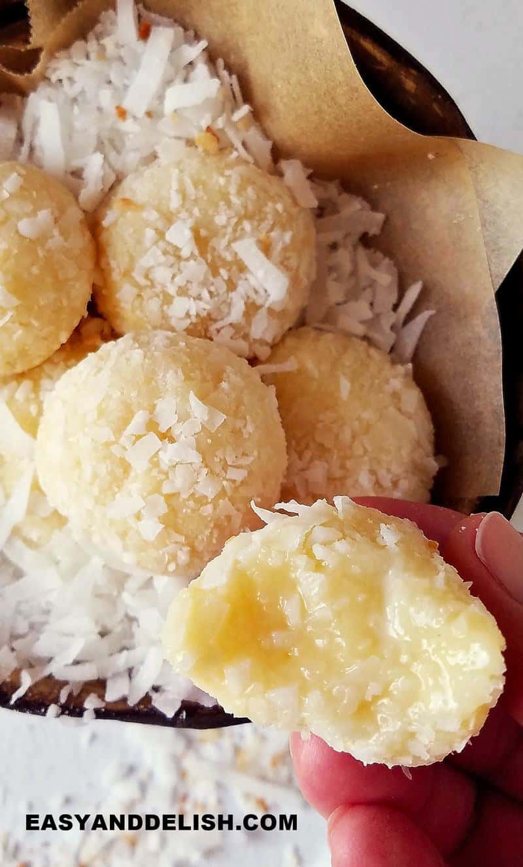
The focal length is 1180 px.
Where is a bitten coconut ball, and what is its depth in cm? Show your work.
Location: (343, 635)
Edges: (182, 590), (501, 684)
Apparent size = sqrt((501 - 182)^2 + (684 - 590)^2) = 333 px
Actual size: about 3.6 cm
Depth = focal length * actual size / apparent size = 1180 * 3.6 / 333 = 12.8 cm
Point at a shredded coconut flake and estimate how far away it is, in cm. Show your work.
Location: (150, 71)
Edges: (133, 114), (166, 27)
Apparent size = sqrt((166 - 133)^2 + (114 - 27)^2) = 93 px
Actual size: about 1.4 cm
Depth = focal length * actual size / apparent size = 1180 * 1.4 / 93 = 17.8 cm
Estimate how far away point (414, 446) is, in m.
0.176
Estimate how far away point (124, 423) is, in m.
0.151
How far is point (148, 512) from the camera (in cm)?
15.1
